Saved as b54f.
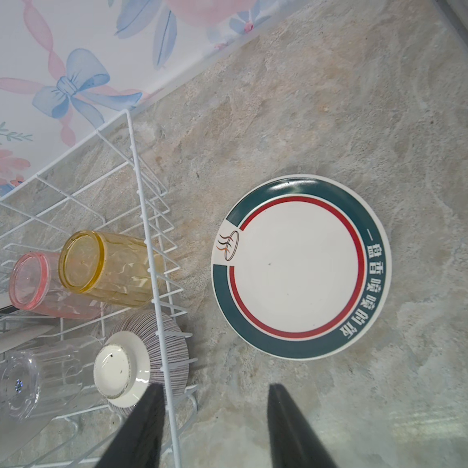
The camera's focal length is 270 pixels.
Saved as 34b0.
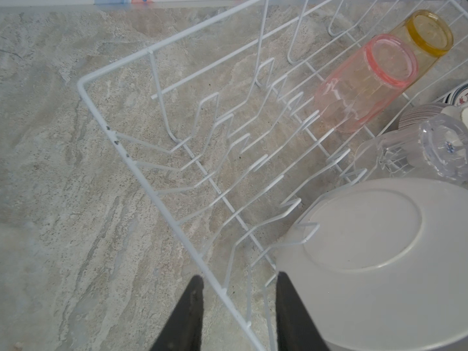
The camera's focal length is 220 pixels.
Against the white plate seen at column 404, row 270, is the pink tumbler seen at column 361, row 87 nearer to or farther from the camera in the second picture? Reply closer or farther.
Farther.
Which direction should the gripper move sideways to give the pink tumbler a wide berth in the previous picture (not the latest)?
Right.
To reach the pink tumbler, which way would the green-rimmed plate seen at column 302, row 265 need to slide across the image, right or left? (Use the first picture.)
Left.
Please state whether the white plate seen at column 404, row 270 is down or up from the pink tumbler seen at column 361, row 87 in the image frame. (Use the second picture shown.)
Down.
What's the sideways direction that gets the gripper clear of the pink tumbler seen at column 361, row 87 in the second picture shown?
Left.
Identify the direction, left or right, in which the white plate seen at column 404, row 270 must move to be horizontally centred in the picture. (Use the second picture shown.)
Left.
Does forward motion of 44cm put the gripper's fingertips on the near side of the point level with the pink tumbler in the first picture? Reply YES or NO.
NO.
